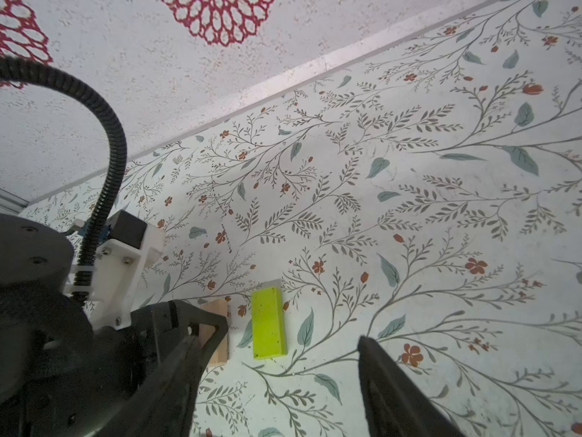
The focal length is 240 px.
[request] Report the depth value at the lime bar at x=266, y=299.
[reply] 25.2 centimetres or so.
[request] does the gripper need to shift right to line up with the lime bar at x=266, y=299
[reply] No.
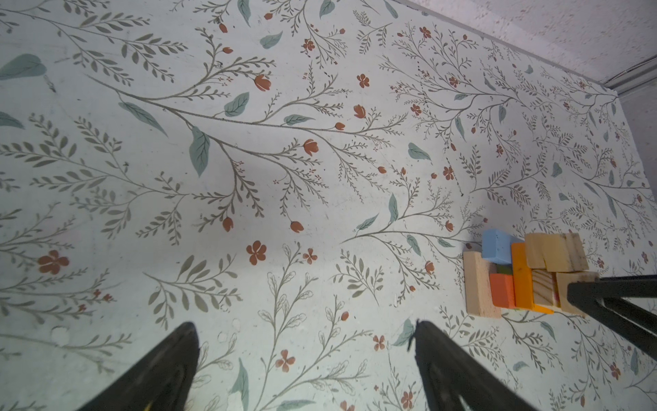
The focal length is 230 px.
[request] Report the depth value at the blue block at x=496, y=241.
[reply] 23.3 centimetres or so.
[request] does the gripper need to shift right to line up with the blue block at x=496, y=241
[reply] Yes.
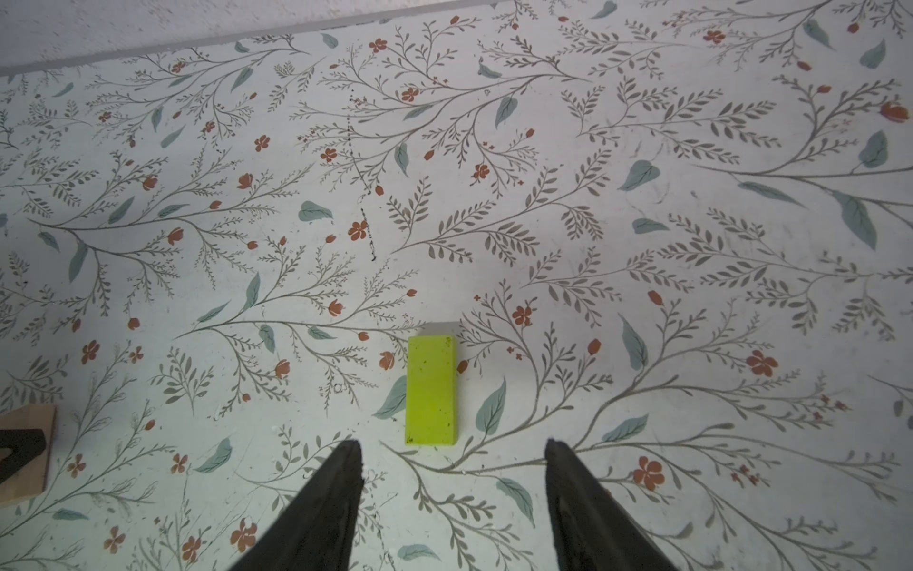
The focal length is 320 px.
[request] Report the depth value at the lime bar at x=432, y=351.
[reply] 20.1 centimetres or so.
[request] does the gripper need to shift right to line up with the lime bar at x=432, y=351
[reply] No.
